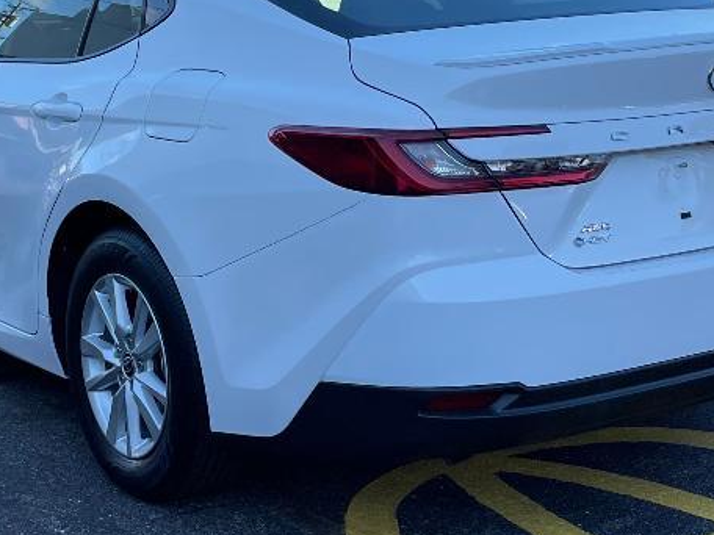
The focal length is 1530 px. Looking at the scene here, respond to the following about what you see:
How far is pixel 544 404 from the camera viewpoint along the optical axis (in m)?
3.23

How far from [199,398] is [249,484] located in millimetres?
590

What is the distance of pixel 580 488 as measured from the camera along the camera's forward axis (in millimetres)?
4036

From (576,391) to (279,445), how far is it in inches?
26.7

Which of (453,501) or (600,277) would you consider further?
(453,501)

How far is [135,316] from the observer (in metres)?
3.87

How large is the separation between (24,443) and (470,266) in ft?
6.19

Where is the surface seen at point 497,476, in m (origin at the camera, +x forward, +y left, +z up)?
(4.13, -0.38, -0.56)

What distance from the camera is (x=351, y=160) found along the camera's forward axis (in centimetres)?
317

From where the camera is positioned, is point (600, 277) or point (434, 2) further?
point (434, 2)

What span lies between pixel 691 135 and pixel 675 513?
40.7 inches

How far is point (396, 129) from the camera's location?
314cm

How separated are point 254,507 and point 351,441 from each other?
0.74 meters

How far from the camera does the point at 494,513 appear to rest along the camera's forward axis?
3.89m

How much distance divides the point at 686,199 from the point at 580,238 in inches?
12.1

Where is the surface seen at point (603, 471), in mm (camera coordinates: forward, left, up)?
(4144, -662, -548)

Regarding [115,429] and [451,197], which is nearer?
[451,197]

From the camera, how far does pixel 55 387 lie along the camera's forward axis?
503cm

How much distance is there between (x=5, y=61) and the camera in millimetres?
4457

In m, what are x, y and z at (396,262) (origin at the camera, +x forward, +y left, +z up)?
(3.14, -0.08, 0.01)

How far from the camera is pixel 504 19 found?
12.2 ft
